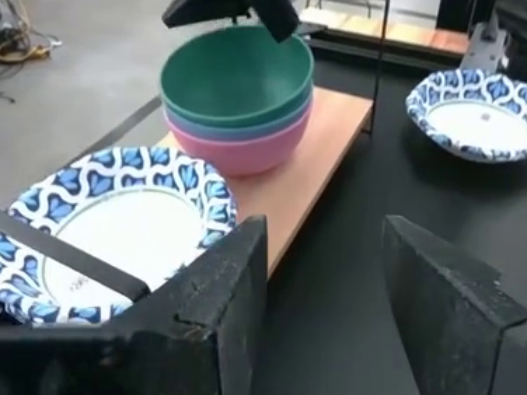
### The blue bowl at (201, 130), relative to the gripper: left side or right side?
The answer is left.

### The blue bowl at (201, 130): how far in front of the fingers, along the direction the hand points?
Looks like 0.286 m.

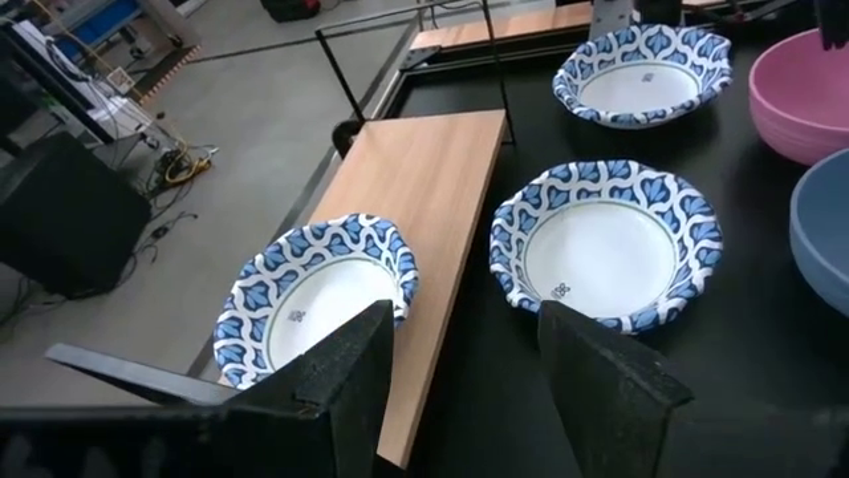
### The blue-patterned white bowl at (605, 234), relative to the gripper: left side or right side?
The answer is right.

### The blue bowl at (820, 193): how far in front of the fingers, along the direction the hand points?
Looks like 0.203 m.

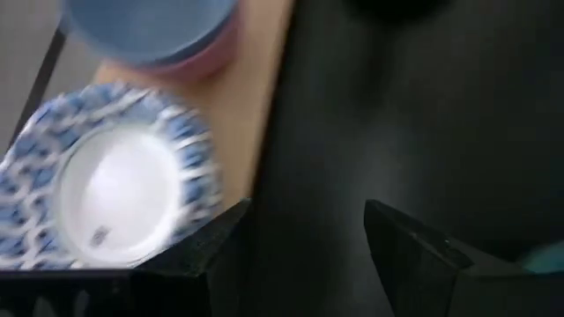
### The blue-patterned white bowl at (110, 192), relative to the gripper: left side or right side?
The answer is left.

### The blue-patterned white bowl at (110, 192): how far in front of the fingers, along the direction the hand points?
Looks like 0.151 m.

